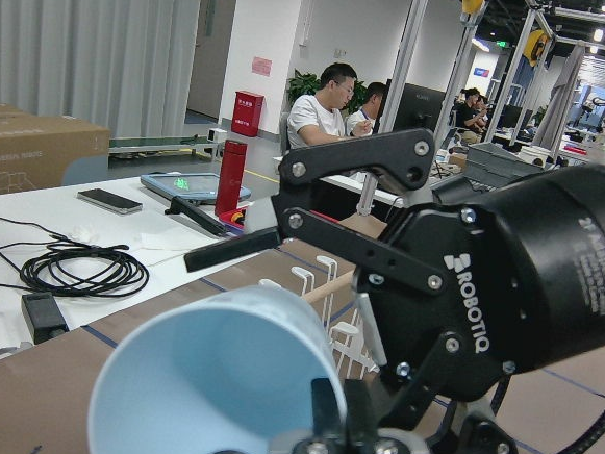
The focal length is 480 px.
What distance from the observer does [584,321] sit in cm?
16.9

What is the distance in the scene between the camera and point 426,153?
0.614 feet

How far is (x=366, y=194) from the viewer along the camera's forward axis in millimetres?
1428

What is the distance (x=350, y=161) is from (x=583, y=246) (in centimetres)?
8.8

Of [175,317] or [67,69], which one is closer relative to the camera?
[175,317]

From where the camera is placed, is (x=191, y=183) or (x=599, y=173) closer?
(x=599, y=173)

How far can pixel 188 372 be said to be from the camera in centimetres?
20.5

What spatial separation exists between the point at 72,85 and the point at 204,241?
123.64 inches

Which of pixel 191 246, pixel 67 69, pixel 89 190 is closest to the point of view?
pixel 191 246

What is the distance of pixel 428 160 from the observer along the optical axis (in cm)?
18.7

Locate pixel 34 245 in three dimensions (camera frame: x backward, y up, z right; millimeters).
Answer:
(-1025, -39, -565)

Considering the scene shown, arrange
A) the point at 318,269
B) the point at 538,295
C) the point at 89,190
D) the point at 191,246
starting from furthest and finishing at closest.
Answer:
the point at 89,190
the point at 191,246
the point at 318,269
the point at 538,295

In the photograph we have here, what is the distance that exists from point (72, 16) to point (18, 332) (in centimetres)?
351.4

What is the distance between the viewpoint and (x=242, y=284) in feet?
2.918

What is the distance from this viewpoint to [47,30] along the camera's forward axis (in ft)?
11.363

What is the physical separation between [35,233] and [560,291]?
113.5cm

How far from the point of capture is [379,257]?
7.00 inches

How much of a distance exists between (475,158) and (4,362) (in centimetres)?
230.3

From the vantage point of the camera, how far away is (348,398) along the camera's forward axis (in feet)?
0.467

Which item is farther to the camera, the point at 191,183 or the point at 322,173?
the point at 191,183

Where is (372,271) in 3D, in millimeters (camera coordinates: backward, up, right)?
(-180, -17, 26)

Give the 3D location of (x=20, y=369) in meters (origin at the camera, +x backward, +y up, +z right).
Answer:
(-0.576, -0.170, -0.337)

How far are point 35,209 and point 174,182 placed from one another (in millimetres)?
414
